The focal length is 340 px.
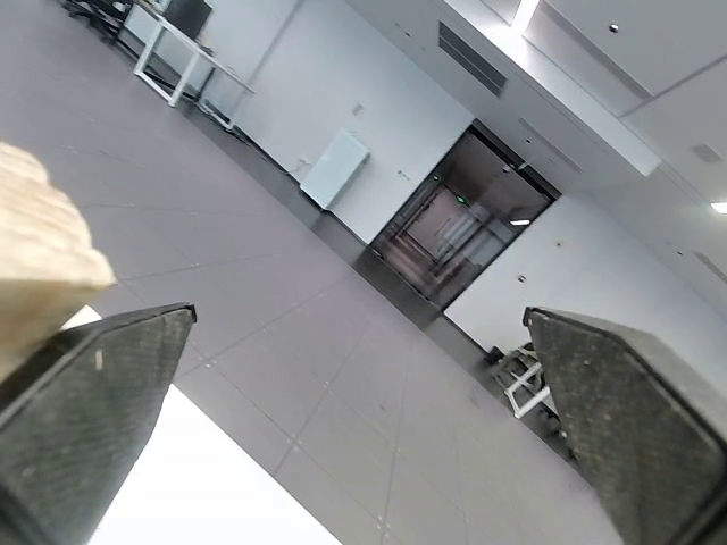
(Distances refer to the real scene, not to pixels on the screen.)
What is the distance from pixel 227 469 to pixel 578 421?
312mm

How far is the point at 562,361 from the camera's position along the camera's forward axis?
3.10 inches

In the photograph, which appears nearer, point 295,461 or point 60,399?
point 60,399

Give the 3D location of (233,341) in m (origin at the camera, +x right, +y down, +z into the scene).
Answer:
(-0.568, 0.219, 1.524)

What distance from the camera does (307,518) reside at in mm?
320

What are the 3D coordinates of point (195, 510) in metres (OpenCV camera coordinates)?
(-0.125, 0.165, 0.260)

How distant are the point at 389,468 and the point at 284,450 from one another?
0.57 metres

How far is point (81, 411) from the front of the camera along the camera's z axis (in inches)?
2.22

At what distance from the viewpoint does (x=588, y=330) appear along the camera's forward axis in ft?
0.23

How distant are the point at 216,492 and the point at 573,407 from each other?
298 millimetres

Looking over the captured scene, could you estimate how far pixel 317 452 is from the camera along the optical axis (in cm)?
137.0

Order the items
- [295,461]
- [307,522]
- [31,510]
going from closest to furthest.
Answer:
[31,510] → [307,522] → [295,461]

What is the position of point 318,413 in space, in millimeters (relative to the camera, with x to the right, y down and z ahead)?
(-195, 549, 1548)

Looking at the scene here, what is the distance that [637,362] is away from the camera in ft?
0.19

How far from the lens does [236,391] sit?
1.33 m

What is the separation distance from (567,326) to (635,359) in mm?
18

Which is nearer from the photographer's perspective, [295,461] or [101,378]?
[101,378]

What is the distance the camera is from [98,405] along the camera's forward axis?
60mm

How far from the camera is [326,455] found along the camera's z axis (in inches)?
54.57

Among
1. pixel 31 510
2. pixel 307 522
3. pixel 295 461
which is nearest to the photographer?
pixel 31 510

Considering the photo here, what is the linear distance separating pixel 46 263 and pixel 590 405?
10.4cm

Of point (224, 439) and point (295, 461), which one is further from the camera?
point (295, 461)

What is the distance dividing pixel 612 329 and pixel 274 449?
53.25 inches
